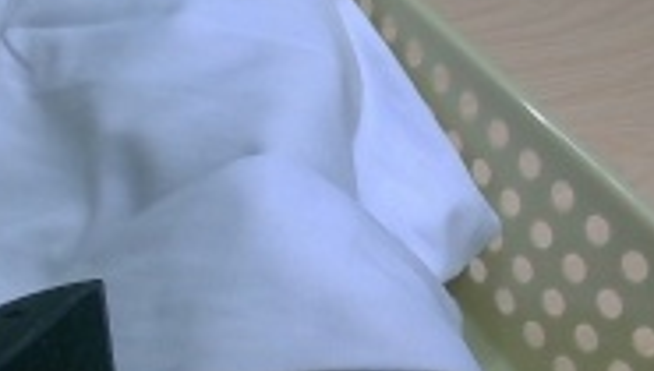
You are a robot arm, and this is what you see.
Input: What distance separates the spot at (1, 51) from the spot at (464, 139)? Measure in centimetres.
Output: 13.7 cm
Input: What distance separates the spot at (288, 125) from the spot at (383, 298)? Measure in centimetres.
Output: 4.8 cm
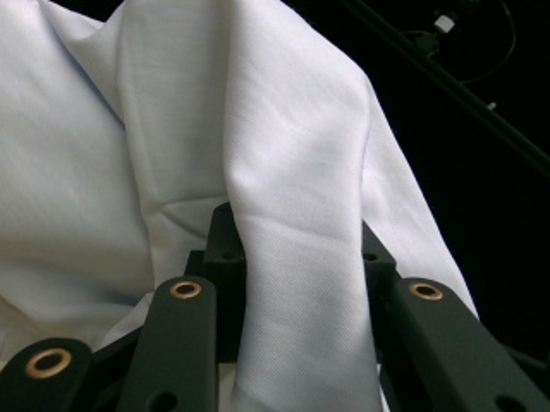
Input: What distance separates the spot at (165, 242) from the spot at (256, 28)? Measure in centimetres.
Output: 6.7 cm
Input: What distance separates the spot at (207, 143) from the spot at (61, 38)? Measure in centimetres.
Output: 6.7 cm
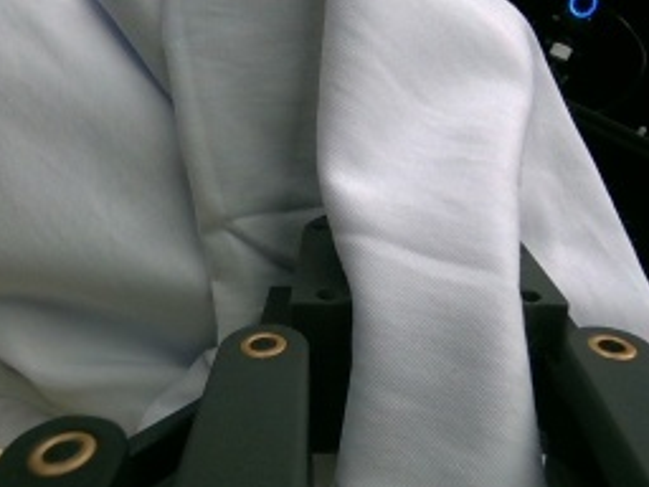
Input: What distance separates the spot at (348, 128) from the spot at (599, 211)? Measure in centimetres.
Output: 5.6 cm
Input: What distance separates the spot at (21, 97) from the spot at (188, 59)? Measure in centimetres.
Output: 4.3 cm
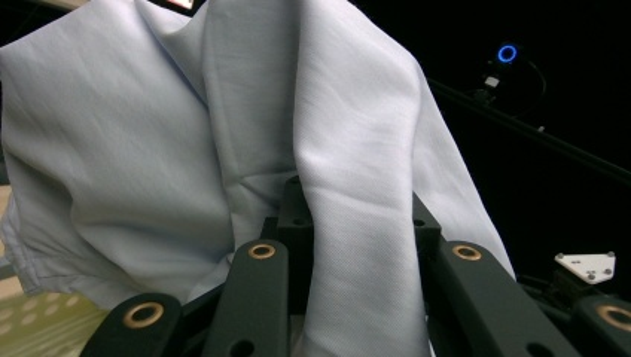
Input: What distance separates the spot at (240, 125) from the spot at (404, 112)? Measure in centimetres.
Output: 5.7 cm
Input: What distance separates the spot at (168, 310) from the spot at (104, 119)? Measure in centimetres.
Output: 9.5 cm
